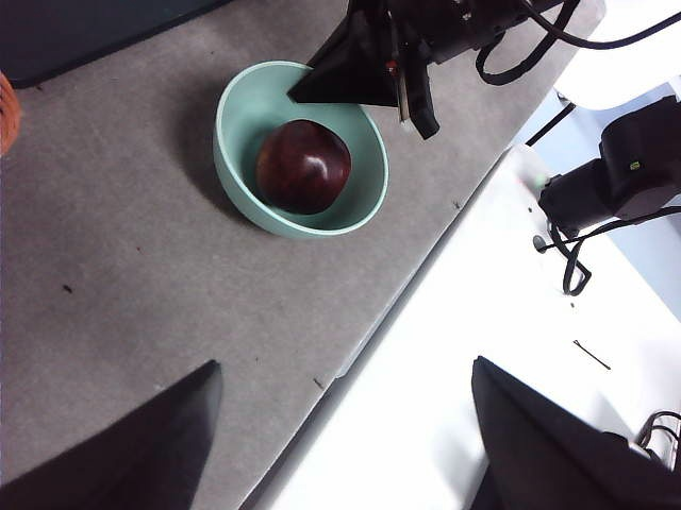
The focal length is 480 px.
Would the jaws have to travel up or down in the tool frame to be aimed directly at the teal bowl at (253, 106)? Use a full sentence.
For pointing at the teal bowl at (253, 106), the required vertical shift in the tool frame is up.
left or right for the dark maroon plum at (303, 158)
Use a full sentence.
Relative to my fingers, the dark maroon plum at (303, 158) is on my left.
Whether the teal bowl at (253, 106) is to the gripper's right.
no
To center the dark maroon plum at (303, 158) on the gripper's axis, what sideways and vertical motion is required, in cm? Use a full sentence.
The in-plane displacement from the gripper axis to the dark maroon plum at (303, 158) amounts to 2.9 cm to the left and 2.2 cm up.
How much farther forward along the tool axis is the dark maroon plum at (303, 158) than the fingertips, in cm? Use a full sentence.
To be level with the dark maroon plum at (303, 158), the gripper must still advance 19.7 cm.
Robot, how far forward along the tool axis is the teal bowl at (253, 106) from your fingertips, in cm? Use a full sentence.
Projected onto the approach axis, the distance from the fingertips to the teal bowl at (253, 106) comes to 23.9 cm.
